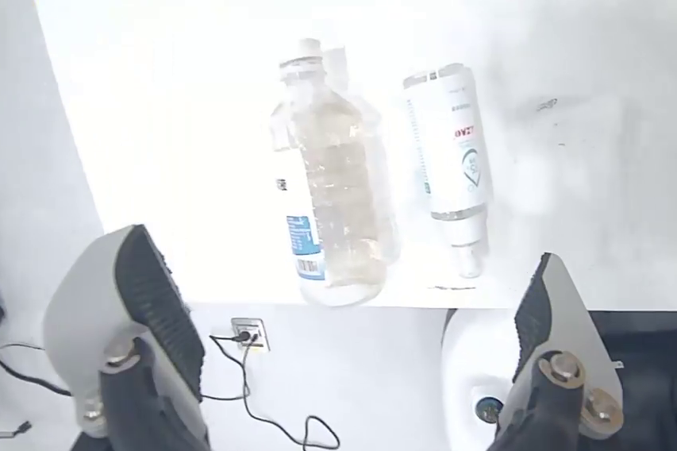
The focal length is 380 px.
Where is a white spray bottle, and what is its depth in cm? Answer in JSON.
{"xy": [452, 148], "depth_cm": 23.5}
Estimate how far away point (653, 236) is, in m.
0.25
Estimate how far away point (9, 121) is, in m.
1.24
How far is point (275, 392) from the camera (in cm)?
124.3
